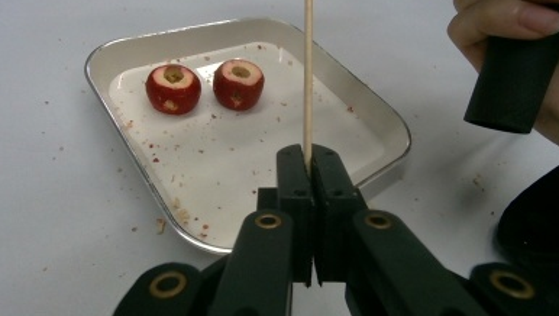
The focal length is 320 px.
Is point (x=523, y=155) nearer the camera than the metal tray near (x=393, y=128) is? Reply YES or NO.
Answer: NO.
